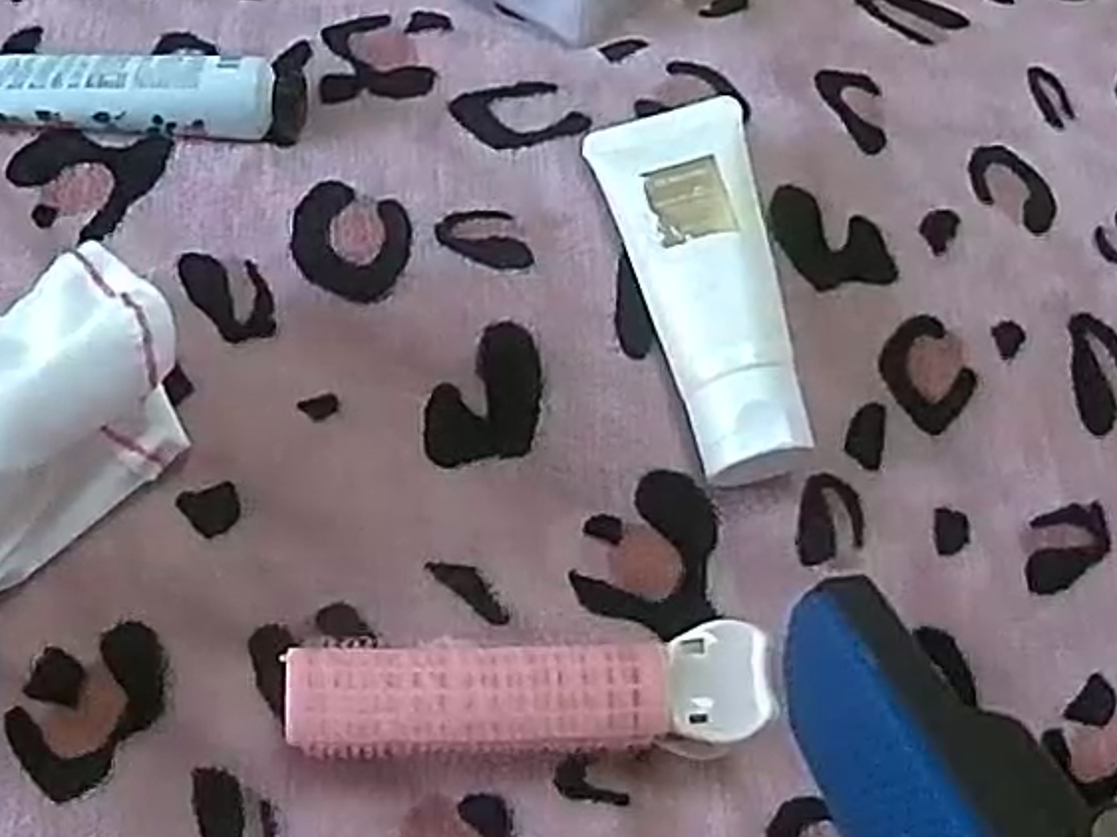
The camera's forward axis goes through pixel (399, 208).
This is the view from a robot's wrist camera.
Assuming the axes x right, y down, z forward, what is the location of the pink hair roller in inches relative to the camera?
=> (0.8, 3.8, 9.7)
